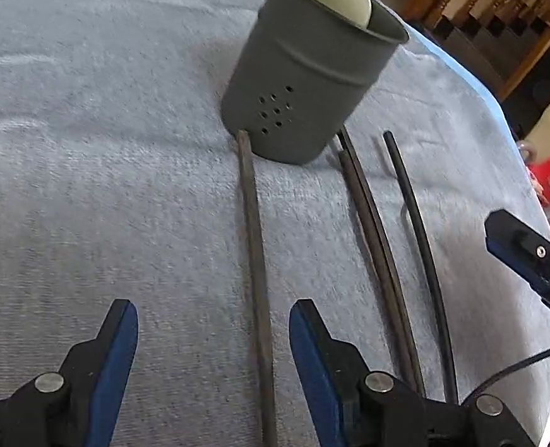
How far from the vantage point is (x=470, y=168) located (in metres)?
0.356

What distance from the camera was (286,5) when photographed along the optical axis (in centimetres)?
16.0

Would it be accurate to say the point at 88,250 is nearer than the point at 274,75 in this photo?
Yes

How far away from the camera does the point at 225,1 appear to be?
336 mm

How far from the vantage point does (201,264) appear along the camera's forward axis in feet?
0.560

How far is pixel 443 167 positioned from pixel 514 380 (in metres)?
0.191

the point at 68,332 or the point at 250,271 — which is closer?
the point at 68,332

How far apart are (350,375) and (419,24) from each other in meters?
3.230

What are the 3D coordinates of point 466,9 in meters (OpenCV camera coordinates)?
(1.651, -1.688, 2.544)

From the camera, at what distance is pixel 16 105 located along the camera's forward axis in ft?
0.554

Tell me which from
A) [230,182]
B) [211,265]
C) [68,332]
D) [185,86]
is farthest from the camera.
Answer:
[185,86]

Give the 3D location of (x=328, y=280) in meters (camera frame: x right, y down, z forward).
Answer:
(0.028, 0.029, 0.198)

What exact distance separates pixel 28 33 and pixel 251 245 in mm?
209

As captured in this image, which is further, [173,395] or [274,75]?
[274,75]

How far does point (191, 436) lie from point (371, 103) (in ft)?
0.979

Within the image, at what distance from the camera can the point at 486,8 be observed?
8.376 ft

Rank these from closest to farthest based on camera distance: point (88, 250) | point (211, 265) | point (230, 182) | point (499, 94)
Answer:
1. point (88, 250)
2. point (211, 265)
3. point (230, 182)
4. point (499, 94)

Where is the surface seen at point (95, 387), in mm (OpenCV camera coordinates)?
(-36, 35, 70)

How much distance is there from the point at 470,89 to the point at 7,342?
572 millimetres

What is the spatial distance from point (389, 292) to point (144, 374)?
13.8cm

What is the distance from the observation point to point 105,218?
0.161 m

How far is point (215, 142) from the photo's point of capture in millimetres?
216

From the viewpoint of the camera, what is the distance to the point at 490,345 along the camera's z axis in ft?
0.765
